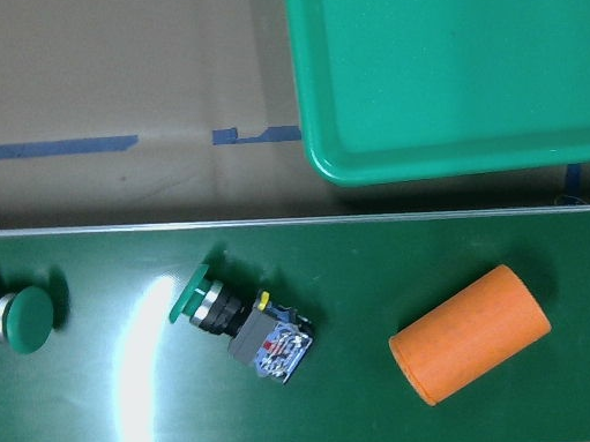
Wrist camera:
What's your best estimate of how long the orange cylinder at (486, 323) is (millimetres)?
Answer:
82
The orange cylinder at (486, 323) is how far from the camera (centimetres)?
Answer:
29.7
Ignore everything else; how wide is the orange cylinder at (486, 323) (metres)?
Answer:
0.045
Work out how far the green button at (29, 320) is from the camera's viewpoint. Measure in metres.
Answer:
0.302
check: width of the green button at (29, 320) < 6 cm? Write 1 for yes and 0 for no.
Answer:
1
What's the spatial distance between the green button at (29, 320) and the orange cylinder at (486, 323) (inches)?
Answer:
10.1
